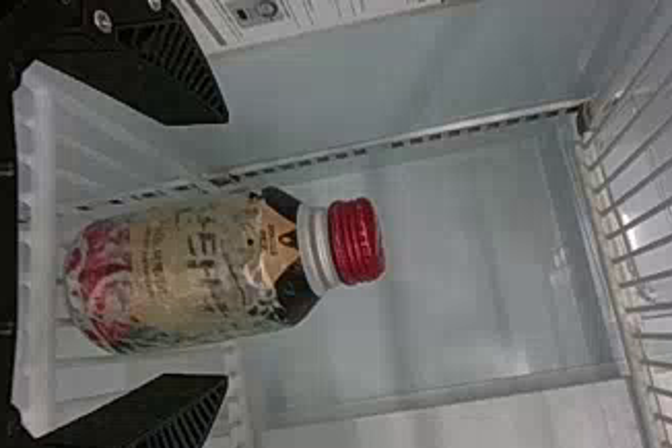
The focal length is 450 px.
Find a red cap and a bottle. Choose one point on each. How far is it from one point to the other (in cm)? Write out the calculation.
Red cap: pixel (353, 224), depth ≈ 18.6 cm
Bottle: pixel (200, 273), depth ≈ 17.6 cm
Gap in the image plane ≈ 6.3 cm
Depth gap = 18.6 - 17.6 = 1.0 cm
Straight-line distance = √(gap in the image plane² + depth gap²) = √(6.3² + 1.0²) = 6.4 cm
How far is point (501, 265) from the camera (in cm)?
34.0
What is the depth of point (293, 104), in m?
0.261
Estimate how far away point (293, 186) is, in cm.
37.2
